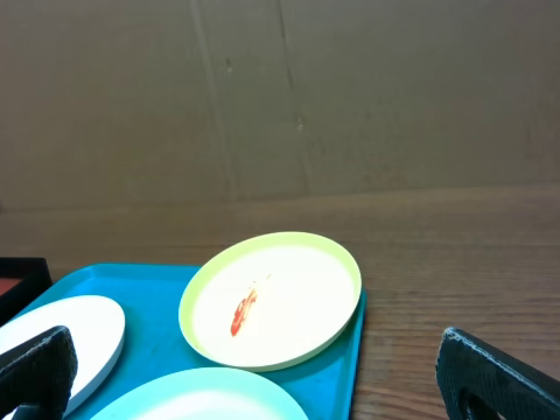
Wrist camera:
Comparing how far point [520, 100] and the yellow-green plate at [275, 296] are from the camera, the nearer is the yellow-green plate at [275, 296].
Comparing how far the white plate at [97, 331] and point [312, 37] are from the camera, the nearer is the white plate at [97, 331].
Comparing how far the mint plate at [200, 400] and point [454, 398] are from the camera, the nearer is point [454, 398].
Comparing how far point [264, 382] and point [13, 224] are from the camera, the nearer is point [264, 382].
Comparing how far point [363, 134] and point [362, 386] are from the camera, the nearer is point [362, 386].
